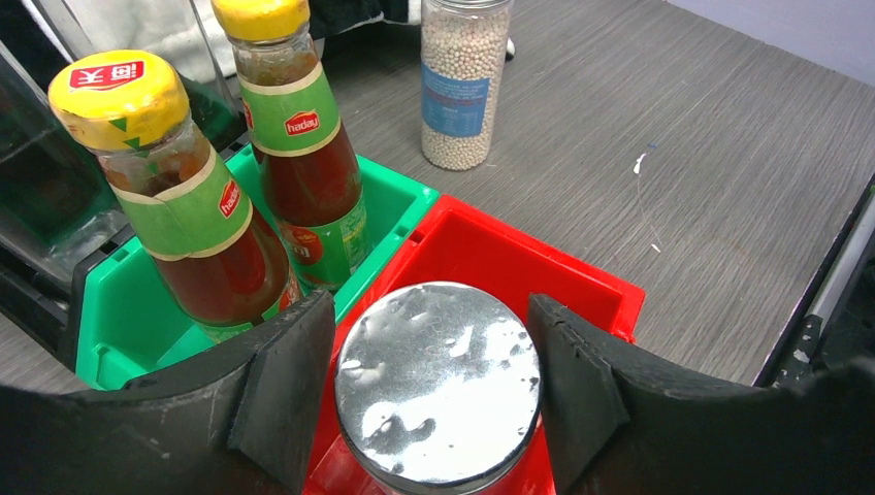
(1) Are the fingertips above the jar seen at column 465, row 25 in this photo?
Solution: no
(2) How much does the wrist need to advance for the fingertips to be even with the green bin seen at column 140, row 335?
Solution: 4.1 centimetres
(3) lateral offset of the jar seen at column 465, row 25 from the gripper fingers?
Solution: right by 2.0 centimetres
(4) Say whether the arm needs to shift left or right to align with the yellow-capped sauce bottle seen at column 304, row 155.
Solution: left
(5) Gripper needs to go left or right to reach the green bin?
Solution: left
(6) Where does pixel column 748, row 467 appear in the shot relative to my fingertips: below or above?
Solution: below
